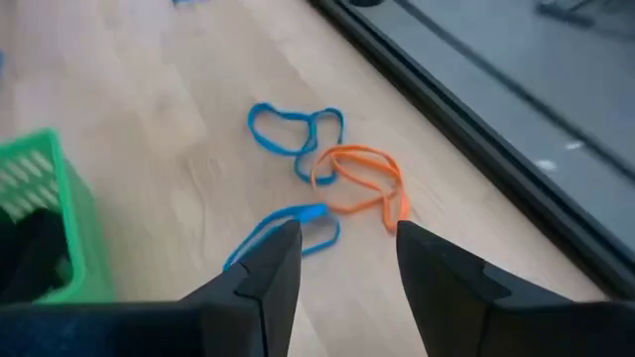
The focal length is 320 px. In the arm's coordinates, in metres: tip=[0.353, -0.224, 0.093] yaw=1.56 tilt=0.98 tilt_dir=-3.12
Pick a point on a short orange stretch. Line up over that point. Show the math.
Short orange stretch: pixel (342, 153)
Where the gripper would land: (345, 307)
Offset right in the picture ≈ 0.002 m
Offset up in the picture ≈ 0.110 m
Picture right, in the arm's axes = (cos(yaw), sin(yaw)) = (cos(1.56), sin(1.56)) = (0.011, 1.000)
Picture up, in the arm's axes = (-sin(yaw), cos(yaw)) = (-1.000, 0.011)
Move = offset right × picture right + offset up × picture up = 0.002 × (0.011, 1.000) + 0.110 × (-1.000, 0.011) = (-0.110, 0.003) m
Target = tip + move = (0.353, -0.224) + (-0.110, 0.003) = (0.243, -0.221) m
Length of the move = √((-0.110)² + 0.003²) = 0.110 m
Lined up to begin with (within 0.02 m)? 0.110 ≥ 0.02, so no
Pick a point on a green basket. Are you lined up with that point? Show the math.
Green basket: pixel (41, 181)
Where the gripper would land: (345, 307)
Offset right in the picture ≈ -0.195 m
Offset up in the picture ≈ 0.069 m
Picture right, in the arm's axes = (cos(yaw), sin(yaw)) = (cos(1.56), sin(1.56)) = (0.011, 1.000)
Picture up, in the arm's axes = (-sin(yaw), cos(yaw)) = (-1.000, 0.011)
Move = offset right × picture right + offset up × picture up = -0.195 × (0.011, 1.000) + 0.069 × (-1.000, 0.011) = (-0.071, -0.194) m
Target = tip + move = (0.353, -0.224) + (-0.071, -0.194) = (0.282, -0.418) m
Length of the move = √((-0.071)² + (-0.194)²) = 0.207 m
Lined up (within 0.02 m)? 0.207 ≥ 0.02, so no
